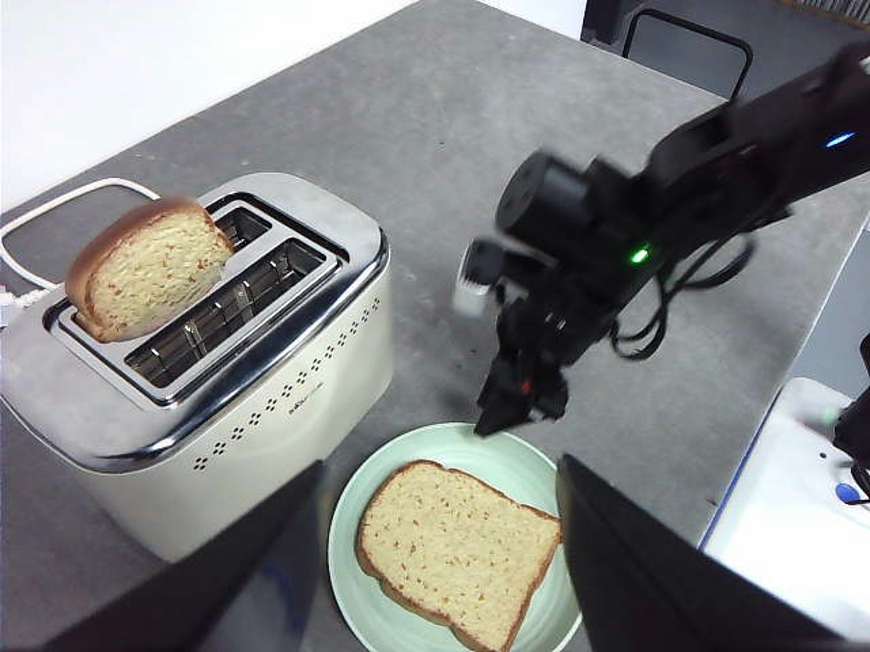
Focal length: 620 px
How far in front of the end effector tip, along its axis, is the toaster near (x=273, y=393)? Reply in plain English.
25.0 cm from the fingertips.
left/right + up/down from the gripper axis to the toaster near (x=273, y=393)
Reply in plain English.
To center the toaster near (x=273, y=393) on the tool axis, the gripper moves 11.0 cm to the left and 10.7 cm down.
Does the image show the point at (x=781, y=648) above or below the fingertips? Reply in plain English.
In the image, the point at (x=781, y=648) is below the fingertips.
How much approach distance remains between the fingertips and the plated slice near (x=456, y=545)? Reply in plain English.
About 28.4 cm.
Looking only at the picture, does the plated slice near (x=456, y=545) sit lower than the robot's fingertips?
Yes.
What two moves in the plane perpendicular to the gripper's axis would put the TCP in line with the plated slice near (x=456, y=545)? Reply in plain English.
You'd move 0.7 cm to the right and 25.6 cm down.
